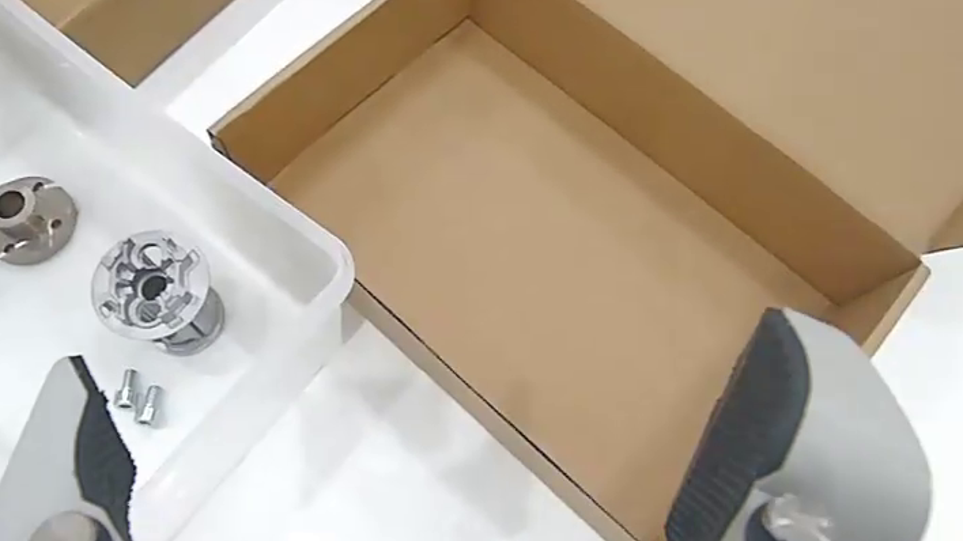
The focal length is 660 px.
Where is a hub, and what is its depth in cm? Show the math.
Position in the image: (27, 215)
Edge pixels: (27, 178), (27, 265)
Span in the image = 265 - 178 = 87 px
True span ~ 5.1 cm
Depth = focal length * true span / span in the image = 660 * 5.1 / 87 = 38.7 cm
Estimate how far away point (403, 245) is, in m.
0.39
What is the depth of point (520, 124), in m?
0.43
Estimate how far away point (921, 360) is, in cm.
38.6
